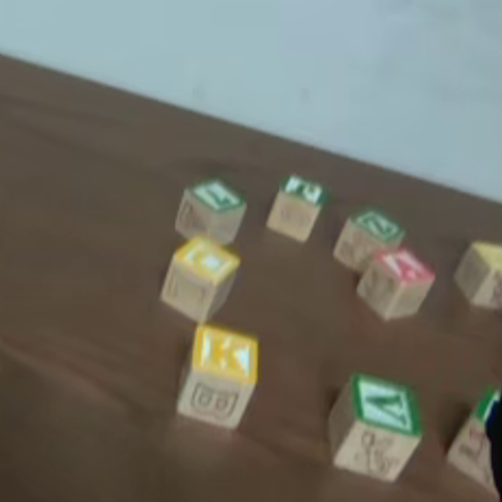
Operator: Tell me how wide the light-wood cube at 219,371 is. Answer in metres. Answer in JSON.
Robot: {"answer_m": 0.031}
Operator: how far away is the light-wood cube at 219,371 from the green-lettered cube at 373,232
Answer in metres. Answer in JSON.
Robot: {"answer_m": 0.187}
